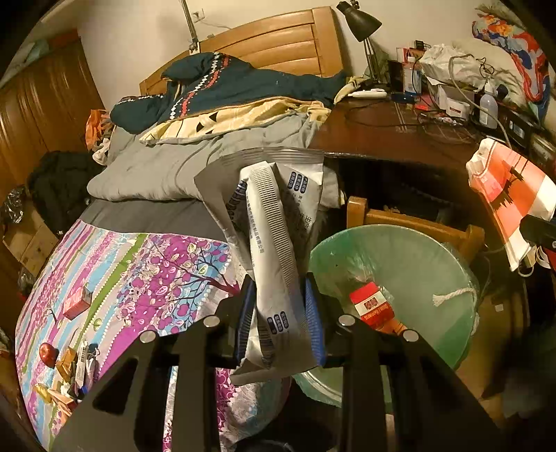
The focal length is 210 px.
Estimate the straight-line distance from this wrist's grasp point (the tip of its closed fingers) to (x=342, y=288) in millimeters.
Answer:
261

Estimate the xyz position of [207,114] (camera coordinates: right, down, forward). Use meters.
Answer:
(-0.270, -0.425, 0.672)

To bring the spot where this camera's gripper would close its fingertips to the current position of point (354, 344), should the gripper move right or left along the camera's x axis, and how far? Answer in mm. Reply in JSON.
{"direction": "right", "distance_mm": 26}

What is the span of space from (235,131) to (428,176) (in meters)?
0.603

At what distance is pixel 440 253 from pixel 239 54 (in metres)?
1.227

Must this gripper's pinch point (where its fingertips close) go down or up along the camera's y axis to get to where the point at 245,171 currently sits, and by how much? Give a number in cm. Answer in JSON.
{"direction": "up", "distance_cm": 6.5}

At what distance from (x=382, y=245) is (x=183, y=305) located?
0.354 metres

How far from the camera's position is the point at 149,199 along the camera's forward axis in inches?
26.34

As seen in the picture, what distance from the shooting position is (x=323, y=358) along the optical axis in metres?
0.062

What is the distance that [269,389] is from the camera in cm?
24.5

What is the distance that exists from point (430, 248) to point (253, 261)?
0.913 feet

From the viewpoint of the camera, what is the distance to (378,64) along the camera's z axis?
672mm

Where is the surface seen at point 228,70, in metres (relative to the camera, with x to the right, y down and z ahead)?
(-0.246, -0.756, 0.782)

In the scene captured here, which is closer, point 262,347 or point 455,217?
point 262,347

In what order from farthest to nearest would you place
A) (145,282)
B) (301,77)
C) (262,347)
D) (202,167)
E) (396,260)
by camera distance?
(301,77)
(202,167)
(145,282)
(396,260)
(262,347)

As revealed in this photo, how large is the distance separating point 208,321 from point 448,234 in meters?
0.356

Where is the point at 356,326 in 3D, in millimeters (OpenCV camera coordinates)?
(29, 37, 71)

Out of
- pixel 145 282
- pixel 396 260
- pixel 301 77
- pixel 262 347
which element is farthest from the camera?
pixel 301 77

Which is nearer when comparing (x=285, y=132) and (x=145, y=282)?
(x=145, y=282)

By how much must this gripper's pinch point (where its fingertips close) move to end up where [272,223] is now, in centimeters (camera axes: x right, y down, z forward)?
(-0.3, -3.8, -3.1)

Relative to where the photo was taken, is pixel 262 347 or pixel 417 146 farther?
pixel 417 146

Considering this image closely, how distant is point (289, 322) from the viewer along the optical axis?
0.101m

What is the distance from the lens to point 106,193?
0.829m

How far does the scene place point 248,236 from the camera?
106mm

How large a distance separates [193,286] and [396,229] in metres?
0.356

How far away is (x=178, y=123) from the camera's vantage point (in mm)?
716

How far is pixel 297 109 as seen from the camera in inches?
23.59
